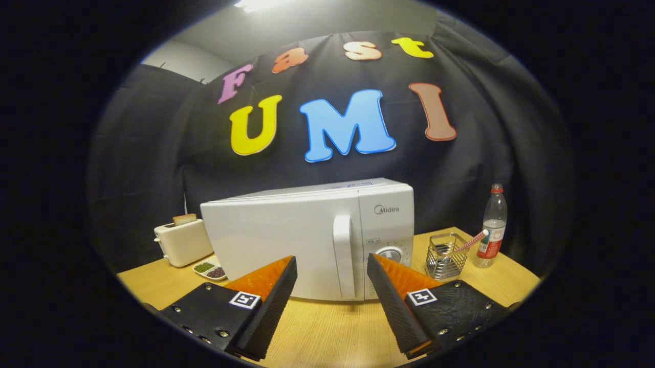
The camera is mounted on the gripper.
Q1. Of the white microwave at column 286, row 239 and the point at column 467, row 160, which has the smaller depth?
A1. the white microwave at column 286, row 239

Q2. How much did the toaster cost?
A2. The photo doesn't show the toaster's price, so I can't tell.

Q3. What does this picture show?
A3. A two-fingered gripper faces a white microwave on a wooden table, with a toaster, a wire basket and a bottle nearby and colourful letters on a dark curtain behind.

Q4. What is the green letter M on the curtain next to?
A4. The letter M is blue, not green, and it sits between the yellow U and the brownish I.

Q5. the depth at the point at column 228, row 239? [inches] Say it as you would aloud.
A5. ten inches

